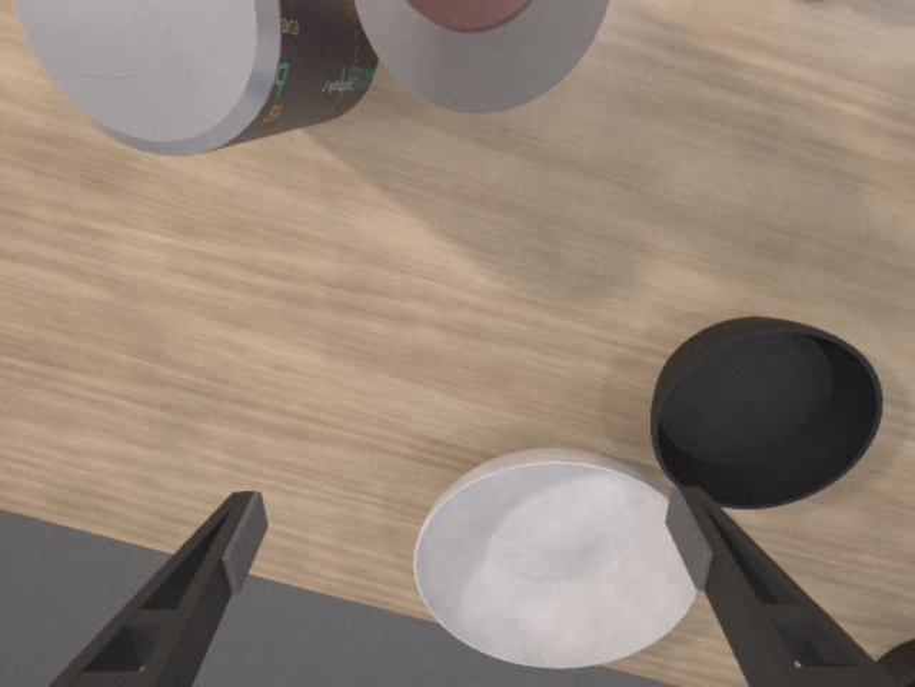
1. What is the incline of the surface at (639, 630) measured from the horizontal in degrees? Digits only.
75
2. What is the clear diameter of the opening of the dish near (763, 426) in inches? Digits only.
3.9
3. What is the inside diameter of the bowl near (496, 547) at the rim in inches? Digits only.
6.0
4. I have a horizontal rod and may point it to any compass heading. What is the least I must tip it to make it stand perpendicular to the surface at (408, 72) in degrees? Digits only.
30
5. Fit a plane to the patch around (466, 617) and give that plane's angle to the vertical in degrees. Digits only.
23
